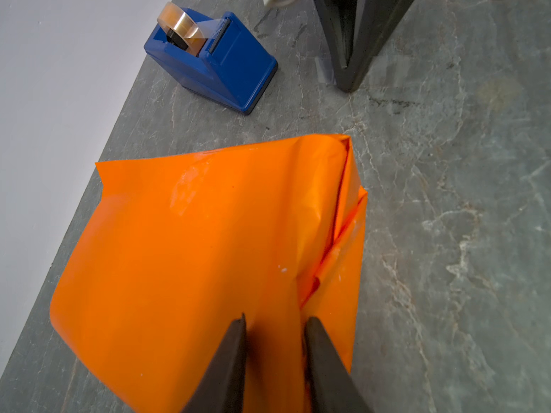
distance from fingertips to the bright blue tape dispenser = 20.5 cm.
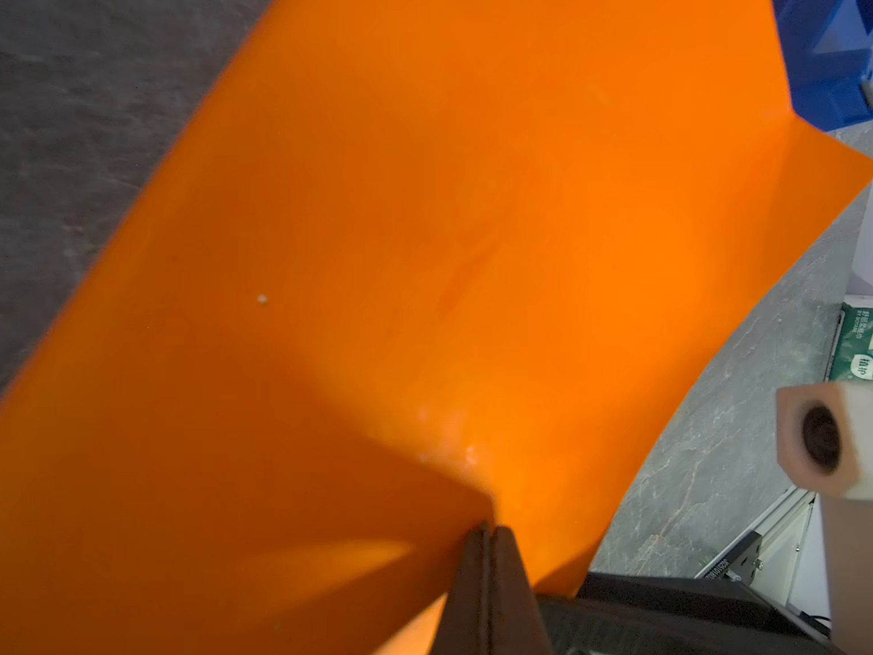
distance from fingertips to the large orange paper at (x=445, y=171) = 8.2 cm.
